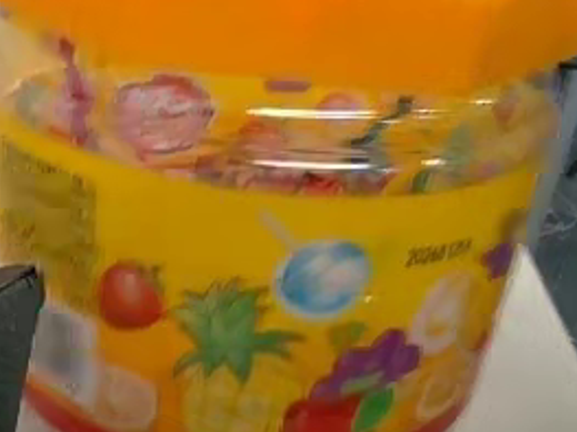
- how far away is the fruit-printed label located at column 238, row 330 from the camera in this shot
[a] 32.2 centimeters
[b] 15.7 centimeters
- b
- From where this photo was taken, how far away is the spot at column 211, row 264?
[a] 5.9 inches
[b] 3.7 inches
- a
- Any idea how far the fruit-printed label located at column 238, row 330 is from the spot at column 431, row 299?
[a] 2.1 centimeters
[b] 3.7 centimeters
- b
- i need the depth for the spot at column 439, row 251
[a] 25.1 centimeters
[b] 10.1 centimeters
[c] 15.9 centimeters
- c
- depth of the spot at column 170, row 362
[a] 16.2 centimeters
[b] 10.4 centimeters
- a
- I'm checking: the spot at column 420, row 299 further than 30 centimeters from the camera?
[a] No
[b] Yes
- a
